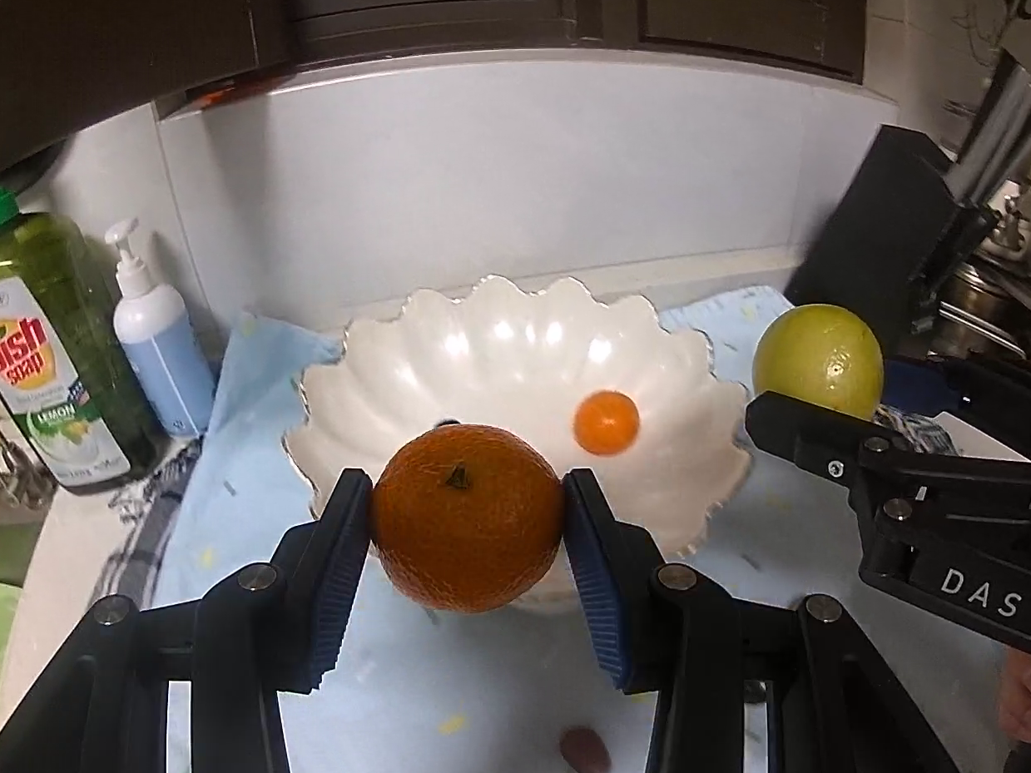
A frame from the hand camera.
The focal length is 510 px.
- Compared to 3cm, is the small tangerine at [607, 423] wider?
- Yes
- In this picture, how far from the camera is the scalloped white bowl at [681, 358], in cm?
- I'd say 34.6cm.
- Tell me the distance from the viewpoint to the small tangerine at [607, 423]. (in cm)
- About 32.5cm.
